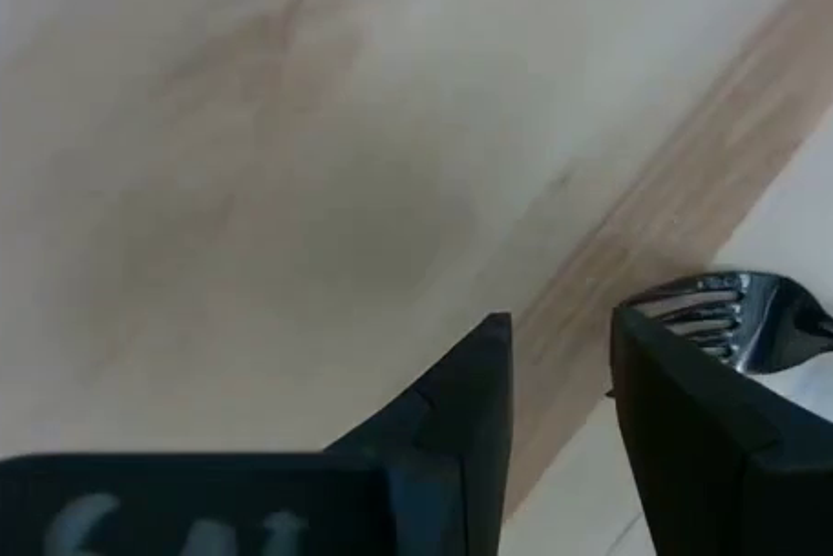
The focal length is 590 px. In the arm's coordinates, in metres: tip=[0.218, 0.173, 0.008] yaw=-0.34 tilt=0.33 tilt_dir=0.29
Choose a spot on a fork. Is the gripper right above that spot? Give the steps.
Fork: at (757, 320)
Spot straight below the gripper: (531, 312)
Error right in the image ≈ 0.056 m
Error up in the image ≈ -0.006 m
Image right, in the arm's axes = (cos(yaw), sin(yaw)) = (cos(-0.34), sin(-0.34)) = (0.943, -0.333)
Image up, in the arm's axes = (-sin(yaw), cos(yaw)) = (0.333, 0.943)
Move = error right * image right + error up * image up = 0.056 * (0.943, -0.333) + (-0.006) * (0.333, 0.943) = (0.051, -0.024) m
Target = tip + move = (0.218, 0.173) + (0.051, -0.024) = (0.269, 0.149) m
Distance to move = sqrt(0.051^2 + (-0.024)^2) = 0.056 m
Lined up (within 0.02 m)? 0.056 >= 0.02, so no
